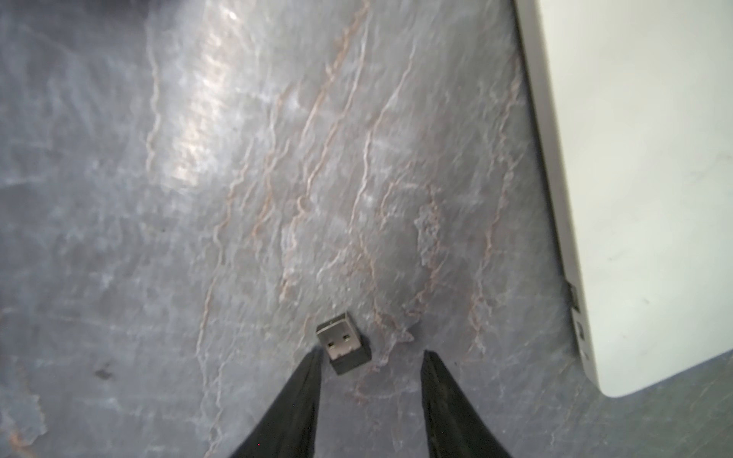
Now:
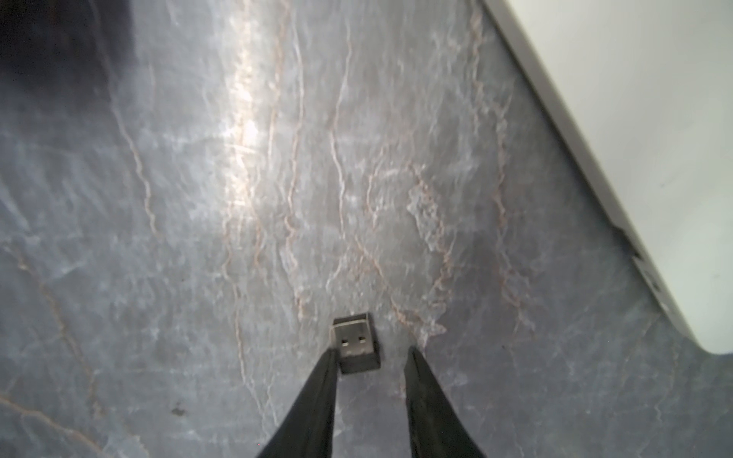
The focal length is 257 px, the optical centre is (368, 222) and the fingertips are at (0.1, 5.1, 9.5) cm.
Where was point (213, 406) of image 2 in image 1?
[150, 375]
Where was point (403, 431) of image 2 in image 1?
[348, 428]
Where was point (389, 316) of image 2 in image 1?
[367, 316]
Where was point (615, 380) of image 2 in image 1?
[530, 407]
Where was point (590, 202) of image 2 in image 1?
[554, 257]
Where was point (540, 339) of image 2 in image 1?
[486, 362]
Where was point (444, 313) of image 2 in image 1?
[416, 323]
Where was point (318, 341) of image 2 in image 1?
[292, 326]
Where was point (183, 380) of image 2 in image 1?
[123, 340]
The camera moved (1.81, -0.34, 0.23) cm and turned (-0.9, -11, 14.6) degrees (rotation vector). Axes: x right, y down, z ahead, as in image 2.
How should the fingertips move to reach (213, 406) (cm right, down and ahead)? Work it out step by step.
Same point in image 1: (150, 375)
Lens distortion: small
Without the rotation = (150, 375) rotated by (0.9, 11, -14.6) degrees = (262, 391)
Disparity in x = 262 - 213 = 49 px
Pixels from centre = 262 - 368 = -106 px
Depth = (focal length * move right - pixels from centre * move ahead) / disparity = (257 * 1.81 - (-106) * 0.23) / 49 = (465.17 - (-24.38)) / 49 = 489.55 / 49 = 10.0 cm
Right of the camera ~ -6.0 cm
Down from the camera ~ 6.7 cm
Offset = (right, down, depth) - fingertips = (-6.0, 6.7, 10.0) - (0.1, 5.1, 9.5) = (-6.1, 1.6, 0.5) cm
Is that point where the fingertips would close? no
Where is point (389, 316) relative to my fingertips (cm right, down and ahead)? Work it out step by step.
Same point in image 1: (367, 316)
Lens distortion: small
Without the rotation = (367, 316) rotated by (0.9, 11, -14.6) degrees = (440, 305)
Disparity in x = 440 - 389 = 51 px
Pixels from centre = 440 - 368 = 72 px
Depth = (focal length * move right - pixels from centre * move ahead) / disparity = (257 * 1.81 - 72 * 0.23) / 51 = (465.17 - 16.56) / 51 = 448.61 / 51 = 8.8 cm
Right of the camera ~ 0.7 cm
Down from the camera ~ 3.0 cm
Offset = (right, down, depth) - fingertips = (0.7, 3.0, 8.8) - (0.1, 5.1, 9.5) = (0.6, -2.1, -0.7) cm
Is that point where the fingertips would close? no
